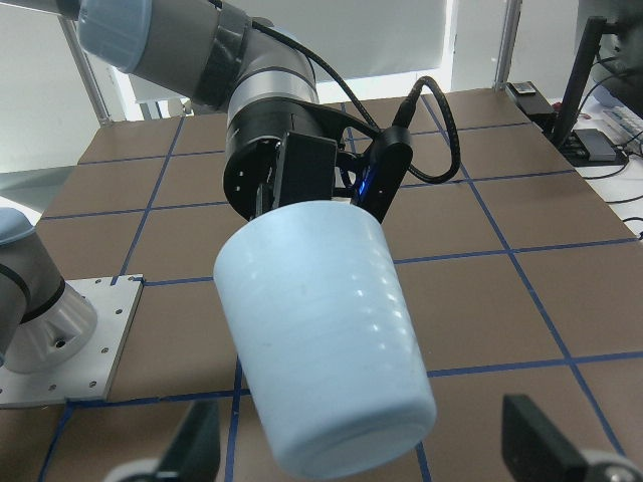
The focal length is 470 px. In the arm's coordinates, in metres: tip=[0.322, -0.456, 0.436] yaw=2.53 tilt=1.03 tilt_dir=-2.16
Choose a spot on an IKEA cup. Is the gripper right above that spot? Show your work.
IKEA cup: pixel (323, 340)
Where the gripper would land: (357, 409)
Gap right in the picture ≈ -0.012 m
Gap up in the picture ≈ 0.022 m
Picture right, in the arm's axes = (cos(yaw), sin(yaw)) = (cos(2.53), sin(2.53)) = (-0.819, 0.574)
Picture up, in the arm's axes = (-sin(yaw), cos(yaw)) = (-0.574, -0.819)
Move = gap right · picture right + gap up · picture up = -0.012 · (-0.819, 0.574) + 0.022 · (-0.574, -0.819) = (-0.003, -0.025) m
Target = tip + move = (0.322, -0.456) + (-0.003, -0.025) = (0.319, -0.481) m
Length of the move = √((-0.003)² + (-0.025)²) = 0.025 m
Lined up (within 0.02 m)? 0.025 ≥ 0.02, so no
